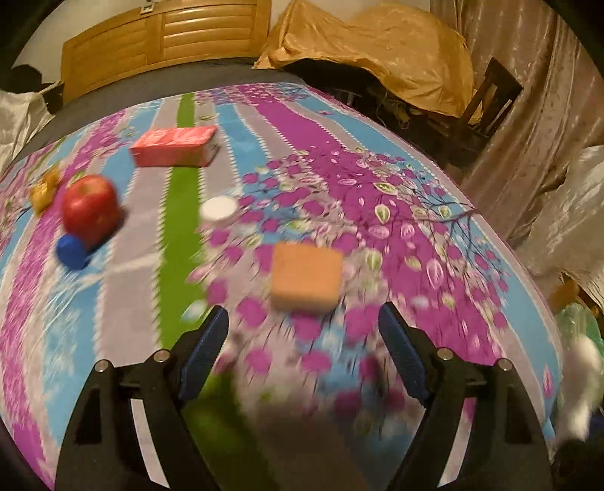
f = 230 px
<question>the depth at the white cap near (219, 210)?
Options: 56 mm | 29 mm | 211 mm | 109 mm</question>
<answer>211 mm</answer>
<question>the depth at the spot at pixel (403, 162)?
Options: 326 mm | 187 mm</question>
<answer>326 mm</answer>
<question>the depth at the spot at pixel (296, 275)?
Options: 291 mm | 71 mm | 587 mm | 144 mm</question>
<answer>144 mm</answer>
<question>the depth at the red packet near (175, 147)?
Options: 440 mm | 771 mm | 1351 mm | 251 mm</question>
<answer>251 mm</answer>
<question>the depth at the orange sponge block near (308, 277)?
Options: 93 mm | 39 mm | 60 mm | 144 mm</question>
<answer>144 mm</answer>
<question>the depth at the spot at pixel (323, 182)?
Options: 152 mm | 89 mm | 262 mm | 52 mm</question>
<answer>262 mm</answer>
